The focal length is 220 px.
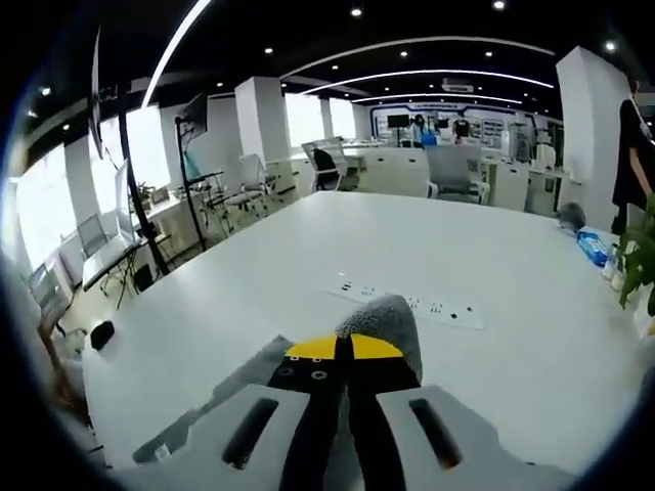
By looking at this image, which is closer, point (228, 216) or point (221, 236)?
point (221, 236)

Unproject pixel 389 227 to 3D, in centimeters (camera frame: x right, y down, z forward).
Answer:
(14.6, -3.3, 60.7)

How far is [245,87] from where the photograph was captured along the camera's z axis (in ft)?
11.195

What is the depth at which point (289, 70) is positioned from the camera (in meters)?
3.511

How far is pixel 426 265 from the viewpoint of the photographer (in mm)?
425

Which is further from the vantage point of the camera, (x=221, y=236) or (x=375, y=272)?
(x=221, y=236)

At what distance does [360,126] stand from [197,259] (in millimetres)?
5894

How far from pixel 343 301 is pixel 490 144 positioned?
6.412 metres

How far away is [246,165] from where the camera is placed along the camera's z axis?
3125mm

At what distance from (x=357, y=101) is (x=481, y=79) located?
3676mm

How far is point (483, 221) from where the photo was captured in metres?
0.575

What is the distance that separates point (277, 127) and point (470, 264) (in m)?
4.662

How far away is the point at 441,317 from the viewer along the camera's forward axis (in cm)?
29.6

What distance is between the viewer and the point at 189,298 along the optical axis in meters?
0.396

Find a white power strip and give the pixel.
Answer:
(409,301)

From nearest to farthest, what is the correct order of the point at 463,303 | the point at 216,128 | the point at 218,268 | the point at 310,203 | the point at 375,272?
the point at 463,303, the point at 375,272, the point at 218,268, the point at 310,203, the point at 216,128

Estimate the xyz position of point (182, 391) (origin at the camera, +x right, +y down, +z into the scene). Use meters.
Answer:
(-0.227, 0.223, 0.195)

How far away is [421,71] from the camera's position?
3.575m
